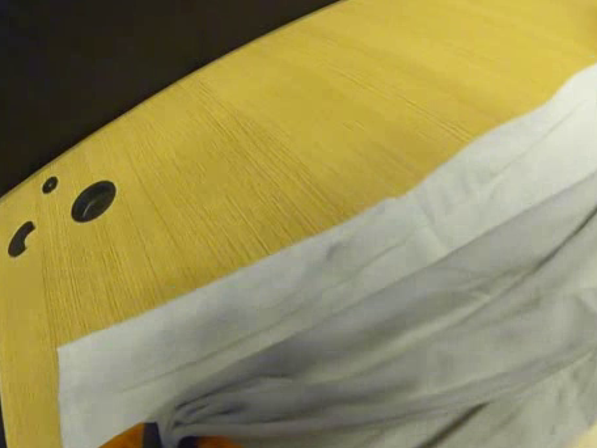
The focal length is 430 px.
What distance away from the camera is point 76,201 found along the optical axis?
38.1cm

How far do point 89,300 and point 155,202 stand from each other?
0.370ft

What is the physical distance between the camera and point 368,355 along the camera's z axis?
157 millimetres

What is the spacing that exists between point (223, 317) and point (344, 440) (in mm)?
132

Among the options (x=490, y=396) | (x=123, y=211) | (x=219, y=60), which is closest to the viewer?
(x=490, y=396)

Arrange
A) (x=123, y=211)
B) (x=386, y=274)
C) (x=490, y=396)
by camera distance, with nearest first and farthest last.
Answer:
(x=490, y=396) < (x=386, y=274) < (x=123, y=211)

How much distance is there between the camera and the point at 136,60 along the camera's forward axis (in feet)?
1.31

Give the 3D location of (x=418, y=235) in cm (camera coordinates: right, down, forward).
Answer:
(7.3, 0.7, 24.7)

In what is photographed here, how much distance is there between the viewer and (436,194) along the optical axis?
0.863 feet

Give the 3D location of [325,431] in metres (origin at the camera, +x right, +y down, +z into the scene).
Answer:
(0.015, 0.085, 0.138)

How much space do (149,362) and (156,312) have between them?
0.136 feet

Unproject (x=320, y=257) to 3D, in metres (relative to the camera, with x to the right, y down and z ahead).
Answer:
(0.014, 0.023, 0.261)

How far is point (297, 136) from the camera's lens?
1.169 ft

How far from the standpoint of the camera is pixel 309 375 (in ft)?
0.49

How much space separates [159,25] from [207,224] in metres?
0.26

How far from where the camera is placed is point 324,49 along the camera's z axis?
1.457 feet

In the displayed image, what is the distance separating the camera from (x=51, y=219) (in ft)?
1.22

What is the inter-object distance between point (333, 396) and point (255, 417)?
1.19 inches

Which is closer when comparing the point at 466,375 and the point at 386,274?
the point at 466,375

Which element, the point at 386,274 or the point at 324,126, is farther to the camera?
the point at 324,126

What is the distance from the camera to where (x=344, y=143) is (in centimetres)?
33.5

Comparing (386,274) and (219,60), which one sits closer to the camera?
(386,274)

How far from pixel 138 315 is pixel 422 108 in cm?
29.5
